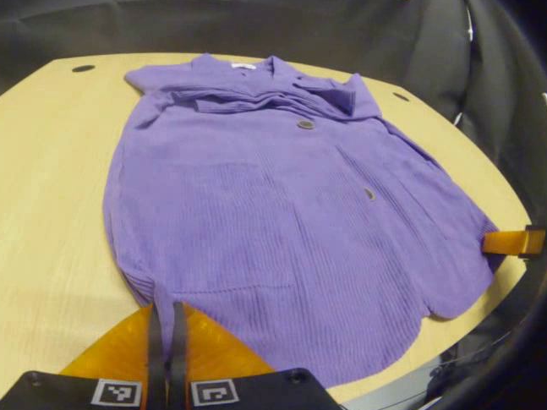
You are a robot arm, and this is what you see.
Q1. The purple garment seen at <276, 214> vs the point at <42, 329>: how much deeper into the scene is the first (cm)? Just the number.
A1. 13.0

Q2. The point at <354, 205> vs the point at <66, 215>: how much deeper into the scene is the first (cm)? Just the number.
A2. 9.7

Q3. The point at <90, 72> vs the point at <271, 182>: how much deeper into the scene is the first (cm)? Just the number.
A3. 16.2

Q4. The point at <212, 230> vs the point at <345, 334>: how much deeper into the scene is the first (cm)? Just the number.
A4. 3.8

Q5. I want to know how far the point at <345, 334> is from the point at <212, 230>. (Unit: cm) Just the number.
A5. 14.0

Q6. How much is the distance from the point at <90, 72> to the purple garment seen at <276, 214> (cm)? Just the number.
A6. 56.1

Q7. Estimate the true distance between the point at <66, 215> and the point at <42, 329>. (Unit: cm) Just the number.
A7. 11.6

